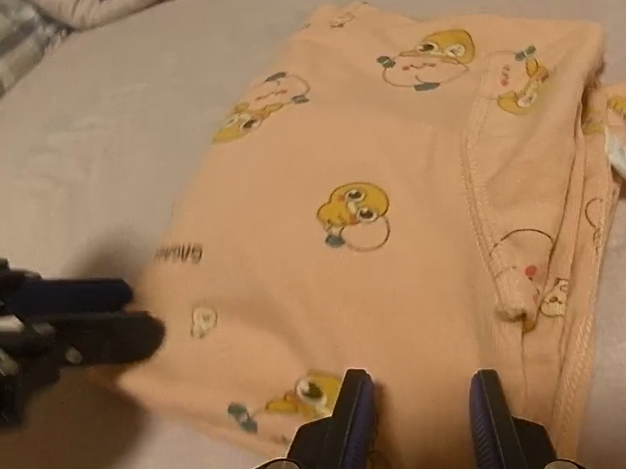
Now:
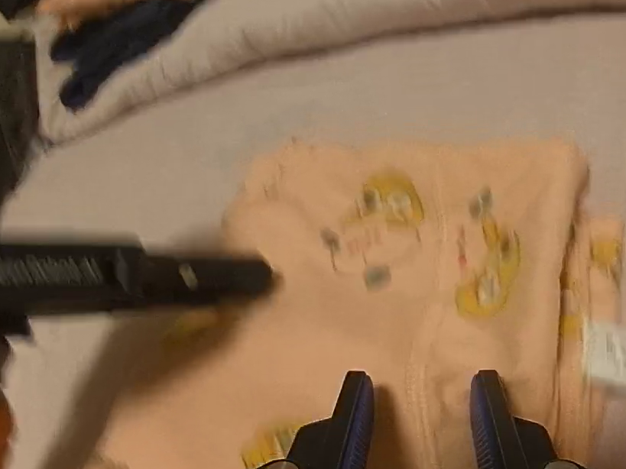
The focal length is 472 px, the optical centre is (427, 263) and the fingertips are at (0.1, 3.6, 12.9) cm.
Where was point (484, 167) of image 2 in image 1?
[531, 32]
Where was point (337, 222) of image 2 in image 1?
[394, 53]
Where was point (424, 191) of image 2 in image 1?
[478, 39]
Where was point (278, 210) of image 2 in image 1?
[341, 40]
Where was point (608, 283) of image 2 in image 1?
[620, 121]
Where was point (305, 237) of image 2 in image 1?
[362, 60]
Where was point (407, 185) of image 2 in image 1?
[463, 36]
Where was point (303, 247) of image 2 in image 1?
[359, 67]
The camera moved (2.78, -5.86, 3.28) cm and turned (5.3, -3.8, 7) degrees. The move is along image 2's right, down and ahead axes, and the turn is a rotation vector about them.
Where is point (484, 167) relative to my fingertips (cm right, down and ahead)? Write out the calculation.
Match in image 1: (531, 32)
Lens distortion: too large to triangulate
Depth ≈ 16.1 cm
Right of the camera = (x - centre x) × depth / focal length = (484 - 427) × 16.1 / 472 = 1.9 cm
Down from the camera = (y - centre y) × depth / focal length = (167 - 263) × 16.1 / 472 = -3.3 cm
Offset = (right, down, depth) - fingertips = (1.9, -3.3, 16.1) - (0.1, 3.6, 12.9) = (1.8, -6.9, 3.2) cm
Between the fingers? no
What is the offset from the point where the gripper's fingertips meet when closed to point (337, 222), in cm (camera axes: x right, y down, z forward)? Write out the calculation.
Match in image 1: (394, 53)
Lens distortion: too large to triangulate
Depth ≈ 16.7 cm
Right of the camera = (x - centre x) × depth / focal length = (337 - 427) × 16.7 / 472 = -3.2 cm
Down from the camera = (y - centre y) × depth / focal length = (222 - 263) × 16.7 / 472 = -1.5 cm
Offset = (right, down, depth) - fingertips = (-3.2, -1.5, 16.7) - (0.1, 3.6, 12.9) = (-3.3, -5.1, 3.8) cm
Between the fingers? no
